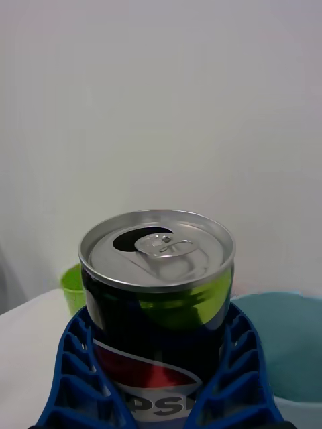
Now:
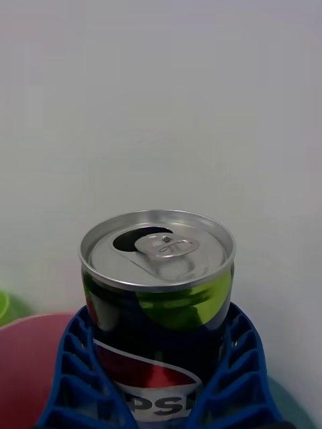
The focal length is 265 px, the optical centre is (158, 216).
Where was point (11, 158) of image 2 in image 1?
[156, 160]
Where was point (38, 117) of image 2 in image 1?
[179, 133]
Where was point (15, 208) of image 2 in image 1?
[154, 194]
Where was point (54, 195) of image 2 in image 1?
[184, 184]
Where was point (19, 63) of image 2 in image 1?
[170, 99]
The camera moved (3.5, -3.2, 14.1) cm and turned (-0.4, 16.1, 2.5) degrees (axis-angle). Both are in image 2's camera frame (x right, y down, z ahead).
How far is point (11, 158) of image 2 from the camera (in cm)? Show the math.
Match in image 1: (156, 160)
Lens distortion: small
With the camera's turn undone = (156, 160) rotated by (0.4, -16.1, -2.5) degrees = (77, 157)
Shift in x = 77 − 11 = 66 px
Pixels from centre = 77 − 158 = -81 px
Depth = (focal length × move right − pixels from centre × move ahead) / shift = (265 × 3.5 − (-81) × 14.1) / 66 = (927.5 − (-1142.1)) / 66 = 2069.6 / 66 = 31.4 cm
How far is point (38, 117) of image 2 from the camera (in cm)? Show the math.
Match in image 1: (179, 133)
Lens distortion: small
With the camera's turn undone = (179, 133) rotated by (0.4, -16.1, -2.5) degrees = (100, 130)
Shift in x = 100 − 38 = 62 px
Pixels from centre = 100 − 158 = -58 px
Depth = (focal length × move right − pixels from centre × move ahead) / shift = (265 × 3.5 − (-58) × 14.1) / 62 = (927.5 − (-817.8)) / 62 = 1745.3 / 62 = 28.1 cm
